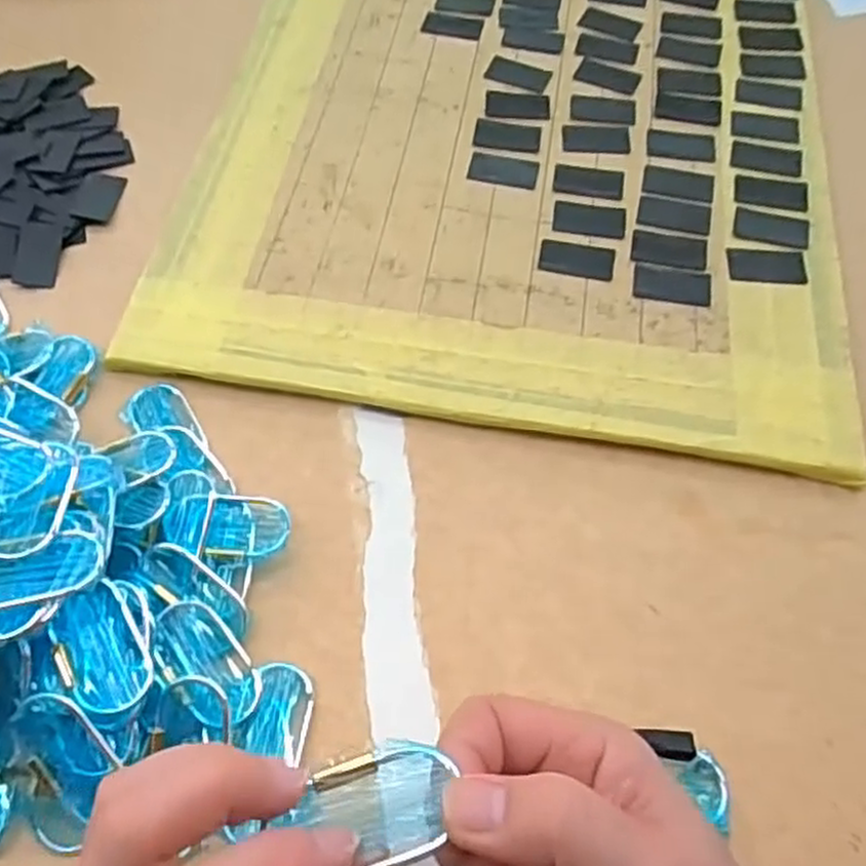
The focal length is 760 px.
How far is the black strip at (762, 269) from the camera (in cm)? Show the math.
Endpoints: (728, 265), (805, 269)
Actual size ≈ 4.5 cm
Size in pixels = sqrt((805 - 728)^2 + (269 - 265)^2) = 77 px
Distance from the camera = focal length * actual size / size in pixels = 760 * 4.5 / 77 = 44.4 cm
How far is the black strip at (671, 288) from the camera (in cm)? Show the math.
Endpoints: (633, 280), (710, 291)
Actual size ≈ 4.4 cm
Size in pixels = sqrt((710 - 633)^2 + (291 - 280)^2) = 78 px
Distance from the camera = focal length * actual size / size in pixels = 760 * 4.4 / 78 = 42.9 cm
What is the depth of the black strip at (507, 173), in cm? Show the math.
Endpoints: (469, 165), (537, 176)
Actual size ≈ 4.3 cm
Size in pixels = sqrt((537 - 469)^2 + (176 - 165)^2) = 69 px
Distance from the camera = focal length * actual size / size in pixels = 760 * 4.3 / 69 = 47.4 cm
